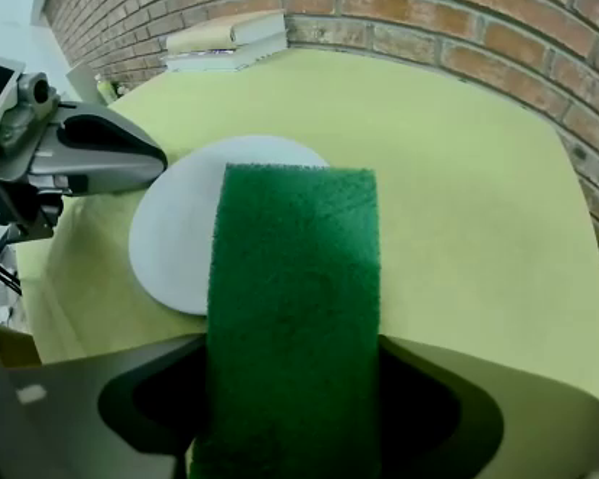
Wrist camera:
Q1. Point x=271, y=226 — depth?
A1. Roughly 3.6 inches.

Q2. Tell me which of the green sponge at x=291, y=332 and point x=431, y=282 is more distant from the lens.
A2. Point x=431, y=282.

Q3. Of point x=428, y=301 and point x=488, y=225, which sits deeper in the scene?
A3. Point x=488, y=225.

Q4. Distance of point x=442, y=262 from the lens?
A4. Roughly 4.8 inches.

